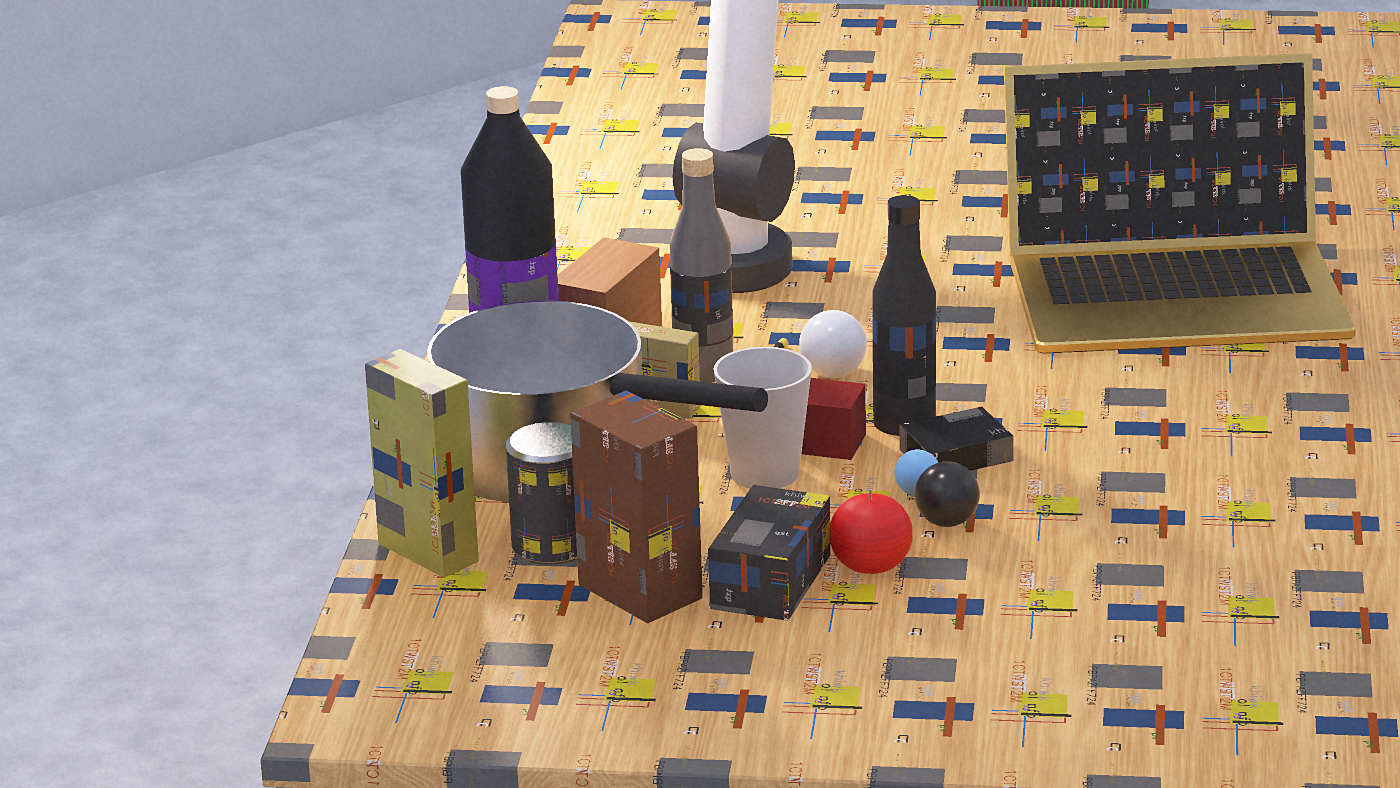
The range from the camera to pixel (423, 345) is 5.79 m.
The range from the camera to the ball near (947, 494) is 3.39 m.
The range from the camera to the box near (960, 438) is 3.52 m.
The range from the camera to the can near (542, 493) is 3.35 m.
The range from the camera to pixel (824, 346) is 3.66 m.
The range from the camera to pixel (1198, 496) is 3.46 m.
